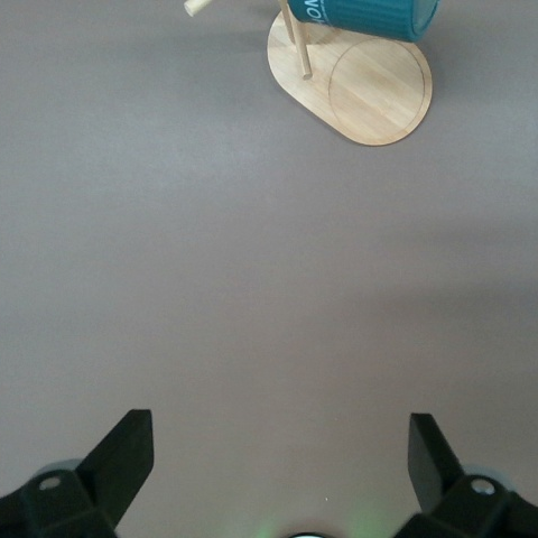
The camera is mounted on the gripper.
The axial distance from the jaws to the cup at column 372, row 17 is 15 centimeters.
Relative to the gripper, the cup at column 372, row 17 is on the right.
